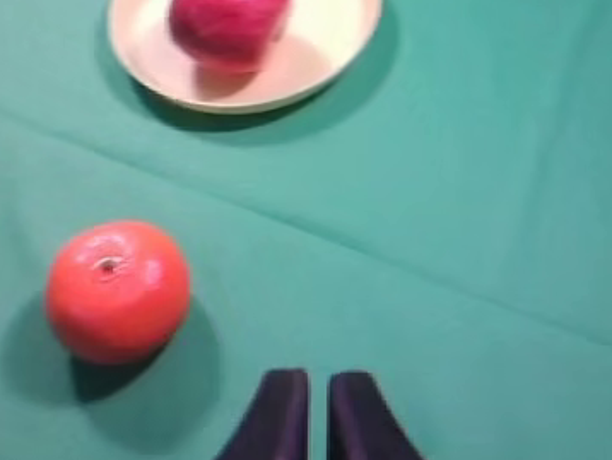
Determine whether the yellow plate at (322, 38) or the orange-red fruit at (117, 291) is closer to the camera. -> The orange-red fruit is in front.
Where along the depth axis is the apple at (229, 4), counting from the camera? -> The depth is 0.503 m.
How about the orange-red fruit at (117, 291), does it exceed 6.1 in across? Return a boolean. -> False
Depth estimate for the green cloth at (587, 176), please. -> It's 0.507 m away.
